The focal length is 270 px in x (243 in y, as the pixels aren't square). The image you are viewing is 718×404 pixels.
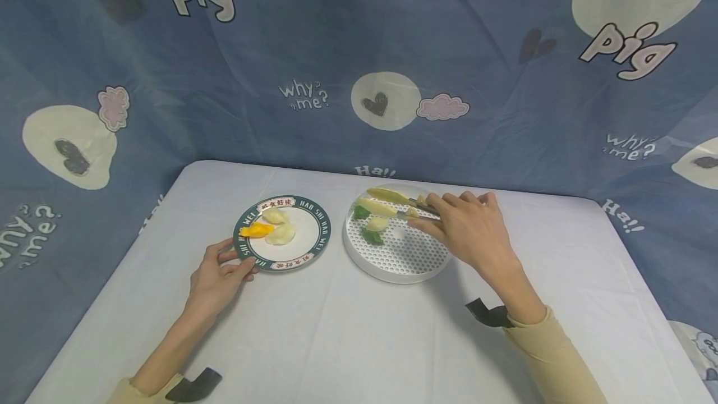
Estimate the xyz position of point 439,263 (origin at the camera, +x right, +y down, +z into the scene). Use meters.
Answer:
(0.139, 0.134, 0.529)

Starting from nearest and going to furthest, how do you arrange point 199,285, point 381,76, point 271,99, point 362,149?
1. point 199,285
2. point 381,76
3. point 271,99
4. point 362,149

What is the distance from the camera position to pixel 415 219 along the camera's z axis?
43.7 cm

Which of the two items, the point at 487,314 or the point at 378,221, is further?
the point at 378,221

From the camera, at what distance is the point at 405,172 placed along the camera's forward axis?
653mm

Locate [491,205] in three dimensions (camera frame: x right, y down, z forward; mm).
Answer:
(184, 7, 407)

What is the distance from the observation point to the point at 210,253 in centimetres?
44.1

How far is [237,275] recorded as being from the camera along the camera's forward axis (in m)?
0.424

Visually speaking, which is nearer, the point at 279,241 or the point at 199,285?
the point at 199,285

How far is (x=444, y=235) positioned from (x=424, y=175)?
0.933 ft

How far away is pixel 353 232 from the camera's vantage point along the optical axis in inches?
21.56

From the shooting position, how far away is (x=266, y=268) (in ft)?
1.565

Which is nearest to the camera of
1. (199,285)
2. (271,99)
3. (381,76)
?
(199,285)

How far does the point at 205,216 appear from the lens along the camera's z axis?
0.537 m

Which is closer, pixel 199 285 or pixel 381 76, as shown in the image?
pixel 199 285

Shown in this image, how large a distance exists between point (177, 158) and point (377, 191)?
444mm

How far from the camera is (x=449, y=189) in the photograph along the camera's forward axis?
0.700m

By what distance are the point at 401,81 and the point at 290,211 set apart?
0.342m

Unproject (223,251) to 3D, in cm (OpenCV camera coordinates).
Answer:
(-26.4, 10.2, 49.4)

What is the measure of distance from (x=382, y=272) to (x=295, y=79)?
0.413 meters

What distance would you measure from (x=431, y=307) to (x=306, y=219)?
11.71 inches

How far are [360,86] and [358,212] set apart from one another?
0.259m

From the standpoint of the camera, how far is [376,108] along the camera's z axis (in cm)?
49.8
